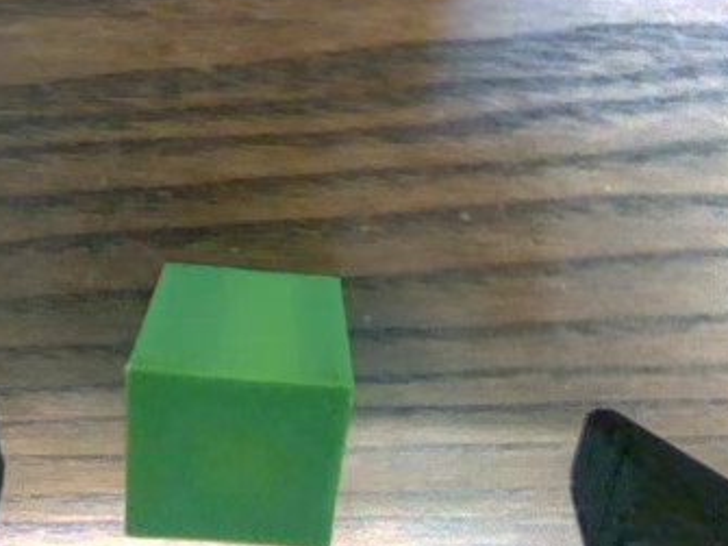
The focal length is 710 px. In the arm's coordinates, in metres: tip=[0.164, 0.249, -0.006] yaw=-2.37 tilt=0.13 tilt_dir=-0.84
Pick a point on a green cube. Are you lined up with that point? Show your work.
Green cube: pixel (240, 373)
Where the gripper would land: (285, 445)
Error right in the picture ≈ -0.005 m
Error up in the picture ≈ 0.021 m
Picture right, in the arm's axes = (cos(yaw), sin(yaw)) = (cos(-2.37), sin(-2.37)) = (-0.717, -0.697)
Picture up, in the arm's axes = (-sin(yaw), cos(yaw)) = (0.697, -0.717)
Move = error right × picture right + error up × picture up = -0.005 × (-0.717, -0.697) + 0.021 × (0.697, -0.717) = (0.018, -0.012) m
Target = tip + move = (0.164, 0.249) + (0.018, -0.012) = (0.182, 0.237) m
Distance to move = √(0.018² + (-0.012)²) = 0.022 m
Lined up (within 0.02 m)? 0.022 ≥ 0.02, so no
